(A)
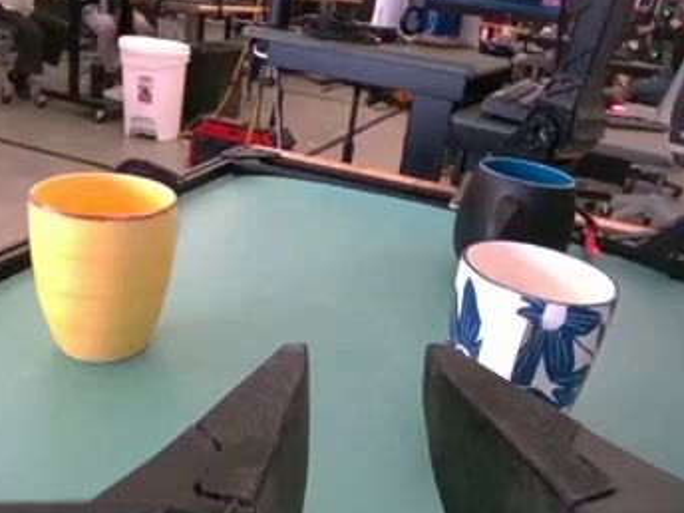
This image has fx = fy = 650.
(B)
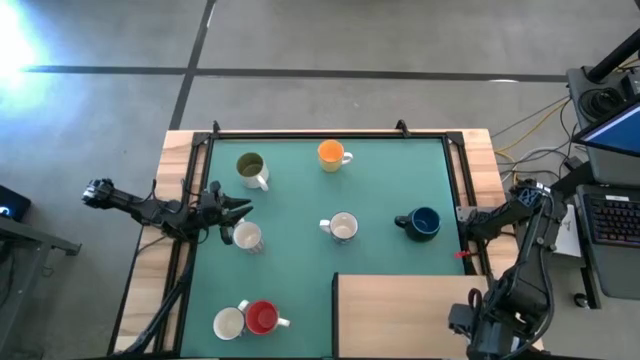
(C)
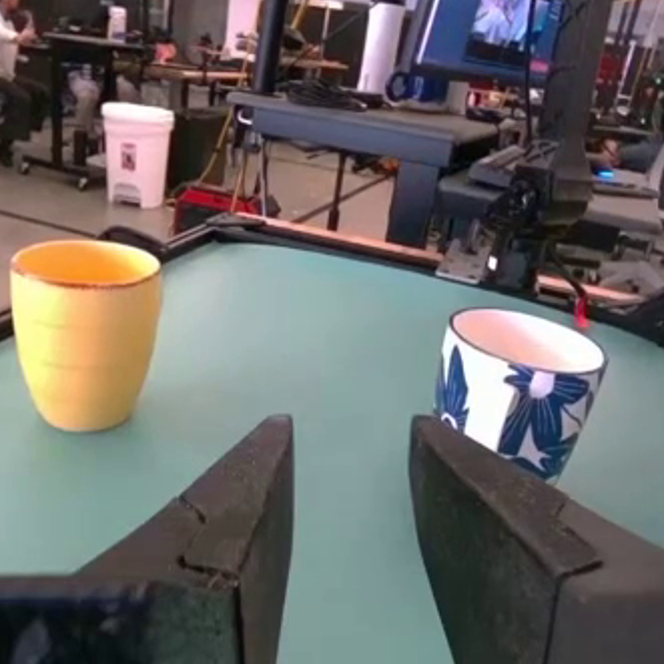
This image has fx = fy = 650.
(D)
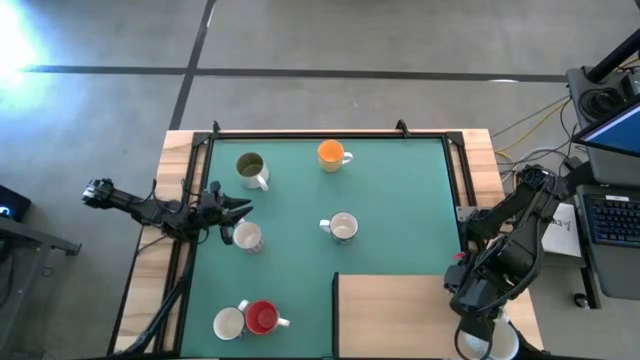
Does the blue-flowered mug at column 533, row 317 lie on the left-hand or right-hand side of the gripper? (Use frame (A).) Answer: right
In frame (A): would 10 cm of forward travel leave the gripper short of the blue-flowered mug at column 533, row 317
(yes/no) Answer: Yes
